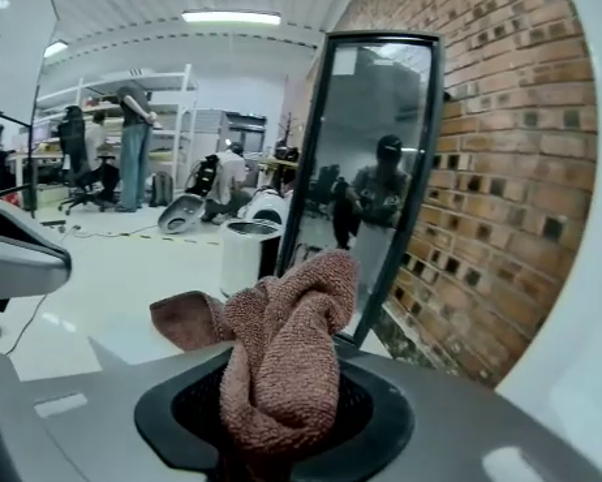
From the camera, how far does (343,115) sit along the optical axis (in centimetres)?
54.4

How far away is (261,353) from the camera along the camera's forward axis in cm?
7.6

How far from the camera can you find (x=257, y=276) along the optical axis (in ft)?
2.61

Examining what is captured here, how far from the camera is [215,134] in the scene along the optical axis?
3.25m

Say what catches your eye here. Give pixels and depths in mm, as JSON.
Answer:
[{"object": "brown cloth", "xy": [286, 347], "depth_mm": 67}]

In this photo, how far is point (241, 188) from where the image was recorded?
1935 mm

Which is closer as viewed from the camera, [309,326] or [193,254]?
[309,326]

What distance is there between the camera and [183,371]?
57 mm

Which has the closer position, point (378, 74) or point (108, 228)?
point (378, 74)

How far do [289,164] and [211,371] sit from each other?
2235mm

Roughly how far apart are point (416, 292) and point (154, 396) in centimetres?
74.5

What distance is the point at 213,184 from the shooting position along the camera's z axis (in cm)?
159.3

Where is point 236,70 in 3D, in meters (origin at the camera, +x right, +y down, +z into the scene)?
(-1.032, -3.005, 2.683)

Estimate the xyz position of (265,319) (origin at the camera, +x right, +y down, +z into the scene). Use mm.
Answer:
(-16, 36, 85)

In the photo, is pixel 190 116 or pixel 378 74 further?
pixel 190 116

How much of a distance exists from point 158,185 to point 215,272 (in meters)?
2.06

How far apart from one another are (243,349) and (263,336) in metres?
0.01

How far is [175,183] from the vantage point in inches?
98.52
